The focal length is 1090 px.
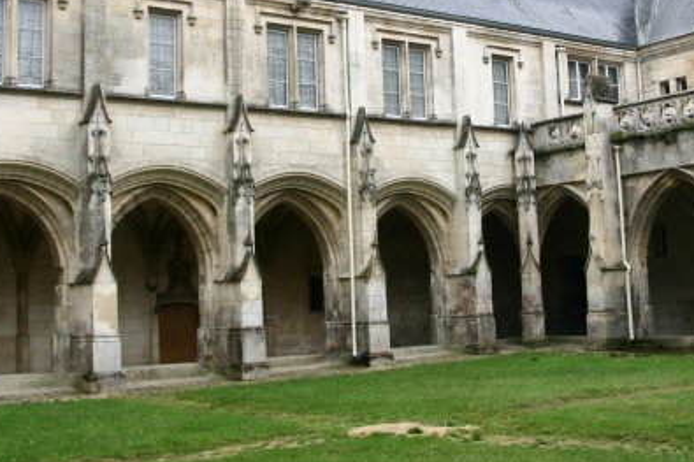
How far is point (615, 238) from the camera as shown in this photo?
25.5m

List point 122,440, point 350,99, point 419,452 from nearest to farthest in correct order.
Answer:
1. point 419,452
2. point 122,440
3. point 350,99

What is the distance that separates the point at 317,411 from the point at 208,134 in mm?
9156

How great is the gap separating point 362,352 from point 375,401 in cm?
810

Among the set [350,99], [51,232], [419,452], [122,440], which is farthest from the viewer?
[350,99]

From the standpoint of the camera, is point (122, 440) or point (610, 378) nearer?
point (122, 440)

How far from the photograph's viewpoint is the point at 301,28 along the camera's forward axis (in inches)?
984

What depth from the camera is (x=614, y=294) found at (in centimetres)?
2527

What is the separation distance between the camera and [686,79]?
29.9 metres

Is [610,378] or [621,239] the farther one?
[621,239]

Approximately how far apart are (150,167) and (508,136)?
33.3 ft

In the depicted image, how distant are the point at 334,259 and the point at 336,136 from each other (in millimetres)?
2815

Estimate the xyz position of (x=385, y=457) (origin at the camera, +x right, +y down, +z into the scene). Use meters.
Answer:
(0.38, 2.21, 10.86)

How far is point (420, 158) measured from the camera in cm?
2641

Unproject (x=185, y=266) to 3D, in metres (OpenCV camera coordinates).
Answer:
(-3.75, 0.80, 25.74)

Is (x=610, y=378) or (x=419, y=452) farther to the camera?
(x=610, y=378)

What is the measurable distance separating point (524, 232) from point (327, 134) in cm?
592

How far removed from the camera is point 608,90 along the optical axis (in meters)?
26.2

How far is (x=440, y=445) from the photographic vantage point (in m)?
11.6

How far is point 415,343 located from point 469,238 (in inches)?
195

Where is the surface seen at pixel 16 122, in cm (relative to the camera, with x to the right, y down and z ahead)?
(-629, -209, 2098)

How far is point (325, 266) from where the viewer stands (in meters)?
25.3

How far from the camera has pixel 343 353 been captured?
971 inches
